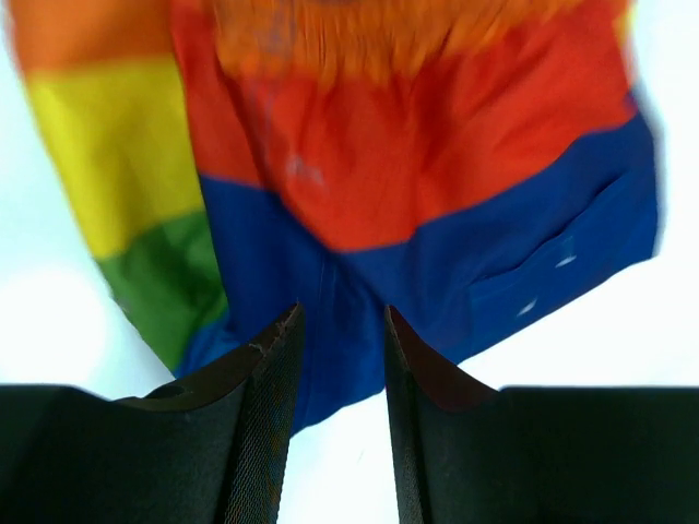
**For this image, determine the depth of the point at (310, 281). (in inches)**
7.8 in

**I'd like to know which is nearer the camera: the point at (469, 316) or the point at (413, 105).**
the point at (413, 105)

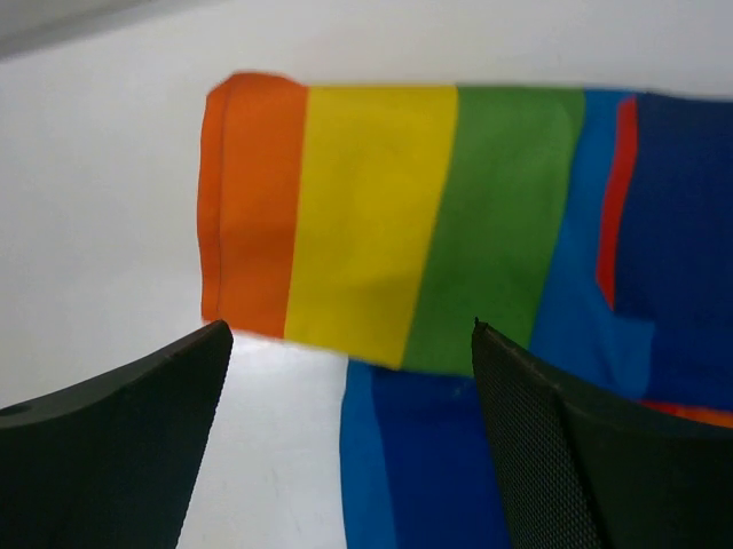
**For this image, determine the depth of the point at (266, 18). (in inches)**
13.2 in

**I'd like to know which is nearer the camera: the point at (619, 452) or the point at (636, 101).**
the point at (619, 452)

